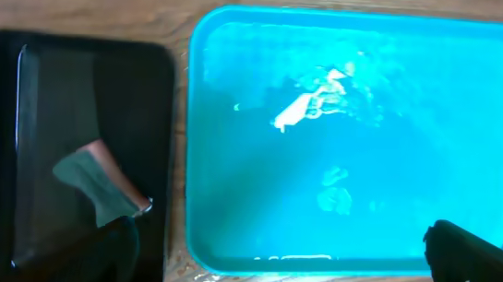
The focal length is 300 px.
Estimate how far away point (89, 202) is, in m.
0.34
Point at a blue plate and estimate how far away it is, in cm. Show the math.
Position in the image: (363, 111)
Edges: (359, 274), (368, 14)
Size in the image = √((368 − 359)² + (274 − 14)²) = 260 px
Physical size ≈ 31.0 cm
Depth = focal length × physical size / size in the image = 300 × 31.0 / 260 = 35.8 cm
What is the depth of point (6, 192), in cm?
32.4
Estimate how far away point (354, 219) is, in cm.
36.3
